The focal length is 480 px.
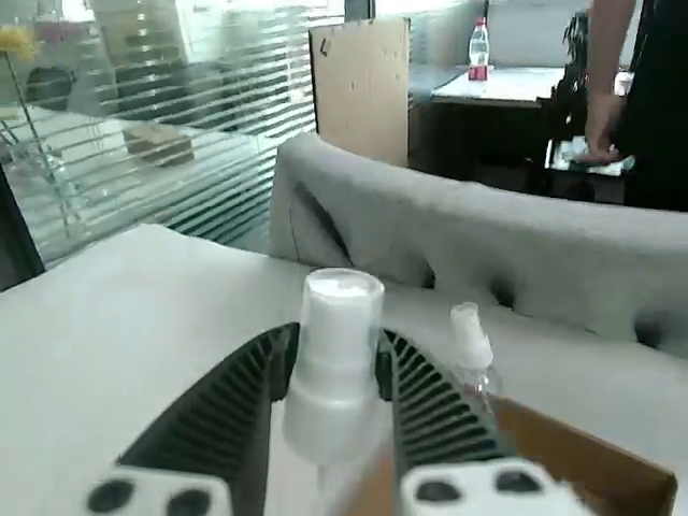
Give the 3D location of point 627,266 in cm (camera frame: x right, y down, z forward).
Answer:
(22.9, 0.6, 41.1)

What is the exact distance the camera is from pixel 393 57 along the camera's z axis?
52.14 inches

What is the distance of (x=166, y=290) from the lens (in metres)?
0.583

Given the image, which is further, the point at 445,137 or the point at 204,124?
the point at 445,137

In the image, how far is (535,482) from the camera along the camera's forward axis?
0.247 ft

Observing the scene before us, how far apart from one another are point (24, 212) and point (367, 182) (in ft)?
1.694

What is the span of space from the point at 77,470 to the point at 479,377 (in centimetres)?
31.8

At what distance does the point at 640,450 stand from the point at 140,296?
52.7 cm

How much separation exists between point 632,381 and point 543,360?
0.247 feet

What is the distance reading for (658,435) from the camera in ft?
1.261

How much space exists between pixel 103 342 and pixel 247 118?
63.1 cm

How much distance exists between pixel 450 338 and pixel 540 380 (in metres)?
0.092

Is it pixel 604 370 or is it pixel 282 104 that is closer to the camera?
pixel 604 370

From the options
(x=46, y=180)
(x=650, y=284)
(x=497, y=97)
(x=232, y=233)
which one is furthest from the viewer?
(x=497, y=97)

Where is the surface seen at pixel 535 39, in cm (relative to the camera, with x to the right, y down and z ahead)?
(67.4, -82.2, 182.5)

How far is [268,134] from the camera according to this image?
107.1 centimetres

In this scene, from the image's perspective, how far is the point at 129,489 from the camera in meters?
0.072

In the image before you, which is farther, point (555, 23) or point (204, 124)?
point (555, 23)

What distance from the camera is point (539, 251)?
17.66 inches

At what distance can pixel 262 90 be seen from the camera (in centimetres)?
103.5

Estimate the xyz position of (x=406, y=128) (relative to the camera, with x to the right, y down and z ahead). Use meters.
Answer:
(0.154, -0.395, 1.474)

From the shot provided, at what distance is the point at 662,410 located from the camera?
0.405m

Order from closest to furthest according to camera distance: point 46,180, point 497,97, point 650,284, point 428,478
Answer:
point 428,478, point 650,284, point 46,180, point 497,97
